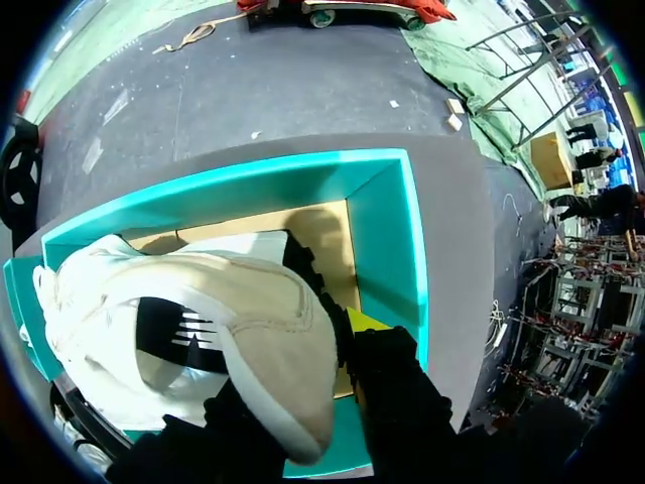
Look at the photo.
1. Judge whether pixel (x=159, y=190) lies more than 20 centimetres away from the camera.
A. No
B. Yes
A.
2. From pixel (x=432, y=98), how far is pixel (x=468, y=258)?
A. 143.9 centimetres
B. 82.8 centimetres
A.
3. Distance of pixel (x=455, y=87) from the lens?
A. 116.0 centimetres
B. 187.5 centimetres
A.
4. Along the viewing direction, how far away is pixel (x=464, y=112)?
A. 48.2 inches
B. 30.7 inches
A.
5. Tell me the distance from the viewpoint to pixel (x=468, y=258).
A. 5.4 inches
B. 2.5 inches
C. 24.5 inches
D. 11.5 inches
D.
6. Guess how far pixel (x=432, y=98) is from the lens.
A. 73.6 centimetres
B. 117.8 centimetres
B.
